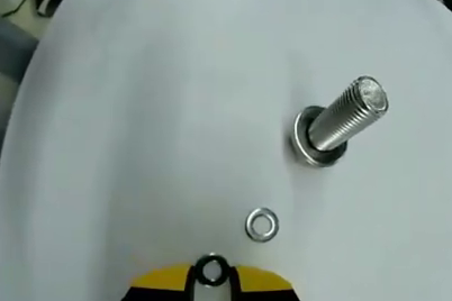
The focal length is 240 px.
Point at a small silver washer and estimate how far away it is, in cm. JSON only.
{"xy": [259, 213], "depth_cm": 13.0}
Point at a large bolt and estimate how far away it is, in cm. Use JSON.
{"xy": [322, 129], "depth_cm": 10.9}
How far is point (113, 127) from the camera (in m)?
0.143
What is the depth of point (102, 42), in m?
0.161
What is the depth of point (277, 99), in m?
0.147
